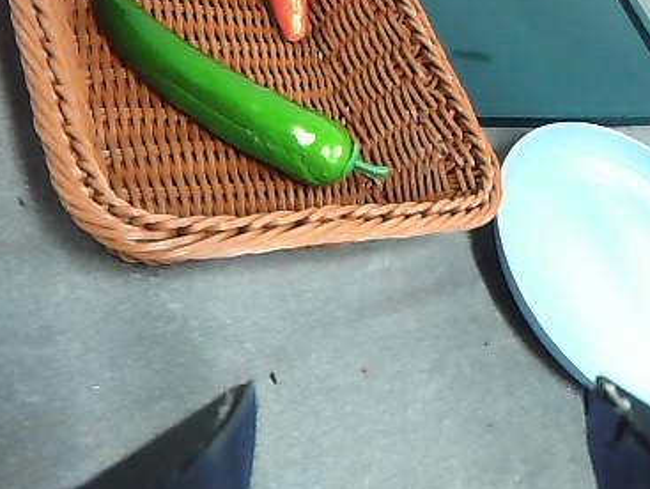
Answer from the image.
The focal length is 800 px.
**Taking 21 in as the threshold, is the spot at pixel x=211, y=174 beyond it from the camera? (Y/N)**
N.

**The spot at pixel x=642, y=364 is how far from the camera? Reply in plain English.**
Approximately 16.8 in.

**Point to a wicker basket, then give the depth in inches.**
x=429, y=156, 15.2 in

